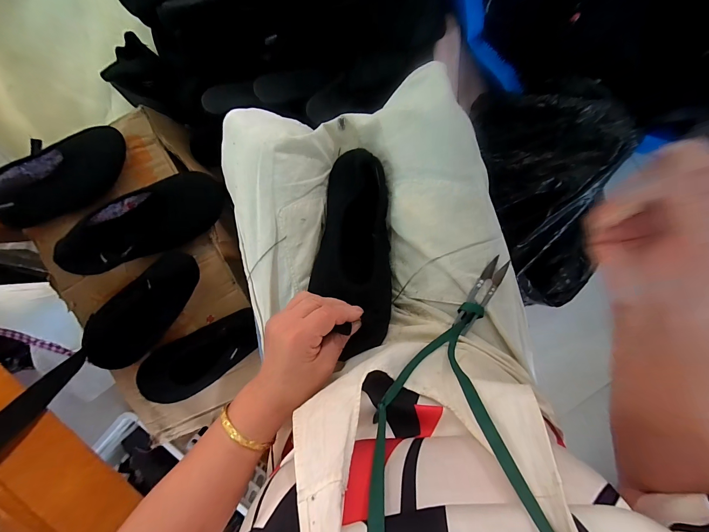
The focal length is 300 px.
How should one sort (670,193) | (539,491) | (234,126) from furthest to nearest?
(234,126) > (670,193) > (539,491)

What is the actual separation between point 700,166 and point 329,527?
0.30 metres

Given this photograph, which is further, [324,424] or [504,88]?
[504,88]

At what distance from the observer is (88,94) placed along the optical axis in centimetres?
80.5

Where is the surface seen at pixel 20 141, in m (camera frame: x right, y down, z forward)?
(-0.888, -0.332, 0.801)

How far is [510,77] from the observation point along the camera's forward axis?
1.892ft

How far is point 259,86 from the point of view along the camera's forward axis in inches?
20.34

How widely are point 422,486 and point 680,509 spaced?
22.4 cm

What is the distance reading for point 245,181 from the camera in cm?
35.7

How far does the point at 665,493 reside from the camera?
25.2 cm

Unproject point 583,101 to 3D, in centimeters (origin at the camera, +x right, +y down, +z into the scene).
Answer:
(35.2, -25.2, 46.2)

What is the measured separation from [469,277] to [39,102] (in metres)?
1.15

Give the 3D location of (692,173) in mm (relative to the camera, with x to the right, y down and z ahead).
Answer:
(212, -58, 189)

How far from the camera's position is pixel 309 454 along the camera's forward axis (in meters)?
0.20

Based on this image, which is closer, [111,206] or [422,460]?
[422,460]

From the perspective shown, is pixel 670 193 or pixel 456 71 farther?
pixel 456 71

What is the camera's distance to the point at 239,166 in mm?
363

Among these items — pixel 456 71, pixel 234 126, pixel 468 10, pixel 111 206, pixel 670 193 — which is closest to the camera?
pixel 670 193

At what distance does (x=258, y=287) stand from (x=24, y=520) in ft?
1.04

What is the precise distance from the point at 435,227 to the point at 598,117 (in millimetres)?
351

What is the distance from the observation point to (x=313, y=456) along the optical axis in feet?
0.64

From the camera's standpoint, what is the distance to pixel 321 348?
29.3 centimetres

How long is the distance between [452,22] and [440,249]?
1.719 feet
